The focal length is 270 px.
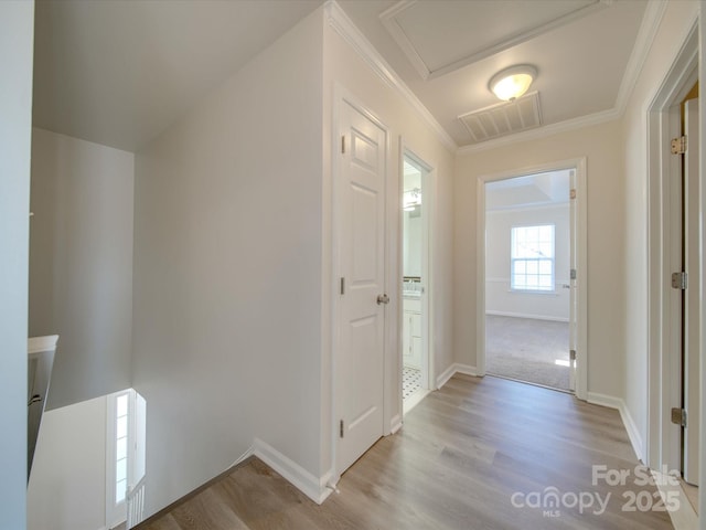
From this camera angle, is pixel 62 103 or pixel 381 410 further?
pixel 62 103

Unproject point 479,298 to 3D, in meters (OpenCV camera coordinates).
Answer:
(1.39, 0.37, 3.01)

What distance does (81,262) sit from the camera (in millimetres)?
2982

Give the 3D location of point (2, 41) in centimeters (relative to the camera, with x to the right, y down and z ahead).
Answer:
(-111, -71, 87)

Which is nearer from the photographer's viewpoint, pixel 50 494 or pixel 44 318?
pixel 44 318

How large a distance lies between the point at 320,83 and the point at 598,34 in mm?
1690

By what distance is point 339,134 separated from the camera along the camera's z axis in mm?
1518

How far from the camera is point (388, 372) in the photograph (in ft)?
6.47

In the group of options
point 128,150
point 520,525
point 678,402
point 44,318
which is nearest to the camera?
point 520,525

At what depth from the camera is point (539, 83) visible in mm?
2076

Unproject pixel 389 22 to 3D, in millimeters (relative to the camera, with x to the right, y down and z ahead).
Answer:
(210, -1374, 1550)

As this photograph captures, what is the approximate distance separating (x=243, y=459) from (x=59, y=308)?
8.81ft

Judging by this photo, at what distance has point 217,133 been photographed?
2148mm

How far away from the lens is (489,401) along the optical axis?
8.01ft

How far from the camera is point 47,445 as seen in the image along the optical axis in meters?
3.77

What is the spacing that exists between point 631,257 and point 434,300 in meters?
1.50

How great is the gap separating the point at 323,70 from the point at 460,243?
7.68ft

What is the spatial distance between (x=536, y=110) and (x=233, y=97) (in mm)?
2527

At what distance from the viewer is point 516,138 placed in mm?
2834

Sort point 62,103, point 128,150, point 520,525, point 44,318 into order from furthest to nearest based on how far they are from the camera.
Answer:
point 128,150 > point 44,318 > point 62,103 > point 520,525

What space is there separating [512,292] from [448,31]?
6.49 metres

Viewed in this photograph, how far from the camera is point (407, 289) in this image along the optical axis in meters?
3.79

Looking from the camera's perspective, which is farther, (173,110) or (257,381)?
(173,110)
